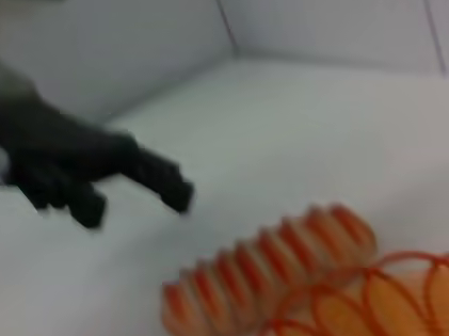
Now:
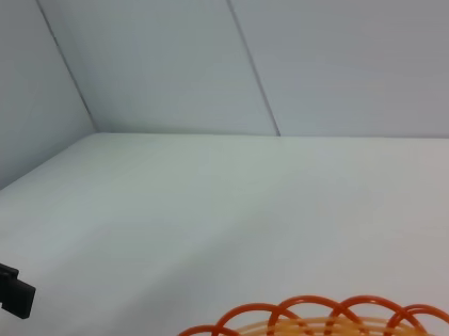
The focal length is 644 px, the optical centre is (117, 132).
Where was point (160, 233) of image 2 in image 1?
[304, 163]
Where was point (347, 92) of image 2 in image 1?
out of view
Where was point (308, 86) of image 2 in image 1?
out of view
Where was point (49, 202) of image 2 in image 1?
[187, 120]
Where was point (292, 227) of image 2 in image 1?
out of view
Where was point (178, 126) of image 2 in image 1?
[328, 52]
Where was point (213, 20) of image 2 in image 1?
out of view
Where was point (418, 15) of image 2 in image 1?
out of view
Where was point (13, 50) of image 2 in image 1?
out of view
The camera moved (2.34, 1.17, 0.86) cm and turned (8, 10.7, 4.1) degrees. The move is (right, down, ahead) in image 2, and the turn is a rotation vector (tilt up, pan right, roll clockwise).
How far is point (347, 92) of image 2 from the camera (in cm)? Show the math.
In image 1: out of view, so can't triangulate
Depth by eye ≈ 58.2 cm
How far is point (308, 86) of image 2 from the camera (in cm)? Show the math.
In image 1: out of view, so can't triangulate
Depth by eye ≈ 61.6 cm
